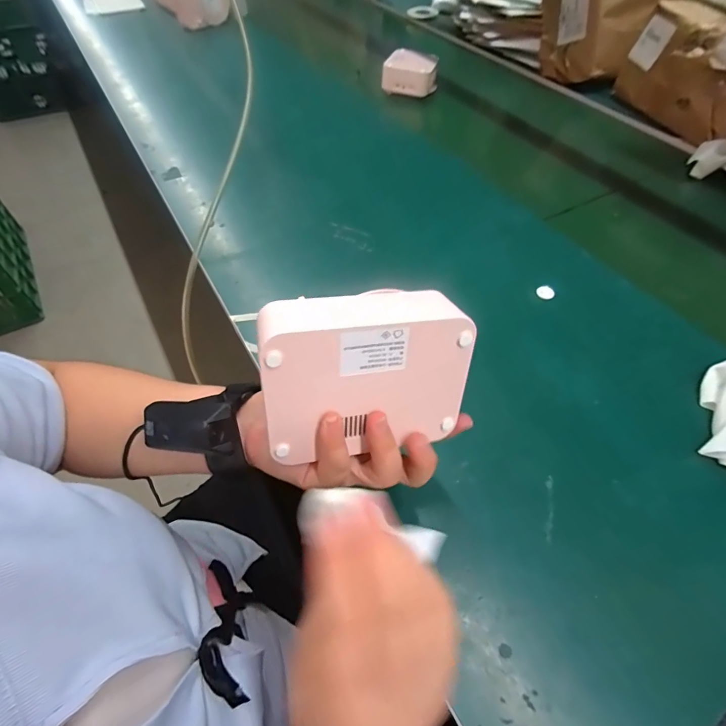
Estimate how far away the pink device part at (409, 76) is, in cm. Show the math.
Edges: (381, 73), (436, 73)
Physical size ~ 11.6 cm
Size in the image = 436 - 381 = 55 px
Focal length ~ 400 px
Depth = focal length * physical size / size in the image = 400 * 11.6 / 55 = 84.4 cm
